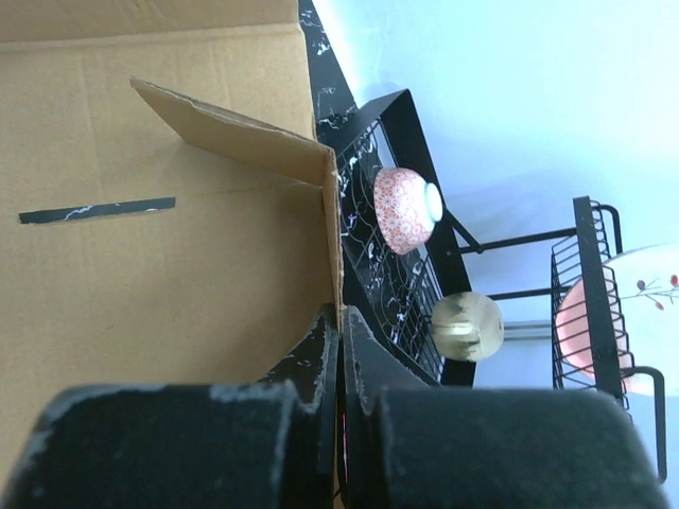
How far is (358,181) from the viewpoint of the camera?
0.533m

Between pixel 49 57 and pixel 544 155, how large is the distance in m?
0.553

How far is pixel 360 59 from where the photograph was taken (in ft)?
1.800

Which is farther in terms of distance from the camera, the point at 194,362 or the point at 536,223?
the point at 536,223

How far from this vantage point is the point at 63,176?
0.157 metres

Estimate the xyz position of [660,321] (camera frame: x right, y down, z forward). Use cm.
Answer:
(33.2, 6.6, 43.0)

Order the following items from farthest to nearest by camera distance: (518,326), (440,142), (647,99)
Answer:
(518,326) → (440,142) → (647,99)

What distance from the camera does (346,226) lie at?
492 mm

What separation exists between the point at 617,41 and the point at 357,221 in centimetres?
34.4

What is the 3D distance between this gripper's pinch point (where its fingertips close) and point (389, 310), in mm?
421

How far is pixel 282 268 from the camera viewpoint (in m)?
0.165

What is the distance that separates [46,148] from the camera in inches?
6.14

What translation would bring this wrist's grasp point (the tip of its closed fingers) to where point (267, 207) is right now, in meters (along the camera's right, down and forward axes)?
(-0.028, -0.040, 0.016)

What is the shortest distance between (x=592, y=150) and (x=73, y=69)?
56.6 cm

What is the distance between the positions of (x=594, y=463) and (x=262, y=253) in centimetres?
14.5

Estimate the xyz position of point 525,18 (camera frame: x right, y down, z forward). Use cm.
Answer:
(20.3, -26.8, 45.8)

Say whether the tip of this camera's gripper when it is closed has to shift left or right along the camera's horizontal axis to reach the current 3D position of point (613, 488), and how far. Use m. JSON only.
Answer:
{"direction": "right", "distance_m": 0.021}

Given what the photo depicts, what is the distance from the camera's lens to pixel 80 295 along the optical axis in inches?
6.13

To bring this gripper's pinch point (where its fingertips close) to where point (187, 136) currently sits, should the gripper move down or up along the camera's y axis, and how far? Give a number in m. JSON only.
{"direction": "up", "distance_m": 0.066}

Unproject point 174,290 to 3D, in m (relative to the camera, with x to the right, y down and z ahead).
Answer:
(-0.066, 0.012, 0.162)

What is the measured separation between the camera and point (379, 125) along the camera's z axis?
56.3 cm

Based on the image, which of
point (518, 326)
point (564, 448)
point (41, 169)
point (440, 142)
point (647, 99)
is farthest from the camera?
point (518, 326)

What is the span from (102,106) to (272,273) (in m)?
0.092

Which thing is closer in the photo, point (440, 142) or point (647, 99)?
point (647, 99)

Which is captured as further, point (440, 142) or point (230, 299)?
point (440, 142)

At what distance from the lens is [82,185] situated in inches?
6.22

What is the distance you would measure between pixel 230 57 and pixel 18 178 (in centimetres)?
9.2
